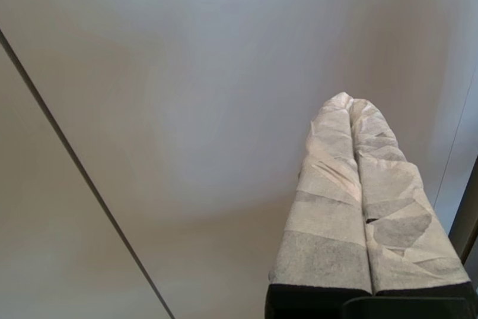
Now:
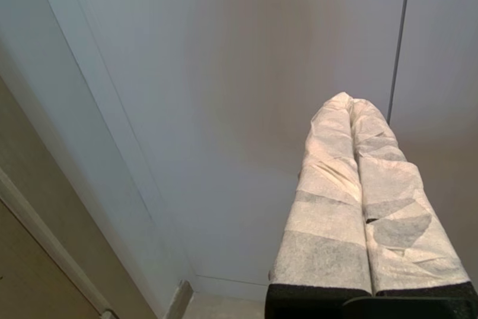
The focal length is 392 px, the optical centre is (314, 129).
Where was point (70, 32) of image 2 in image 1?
out of view
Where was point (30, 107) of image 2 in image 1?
out of view
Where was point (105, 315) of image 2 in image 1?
out of view
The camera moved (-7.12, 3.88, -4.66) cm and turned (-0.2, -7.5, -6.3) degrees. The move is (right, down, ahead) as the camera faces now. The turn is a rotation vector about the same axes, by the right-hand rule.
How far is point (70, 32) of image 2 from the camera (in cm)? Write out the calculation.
Match in image 1: out of view, so can't triangulate
Estimated depth ≈ 58.5 cm
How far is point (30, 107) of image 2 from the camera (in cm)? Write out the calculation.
Match in image 1: out of view, so can't triangulate
Estimated depth ≈ 54.7 cm
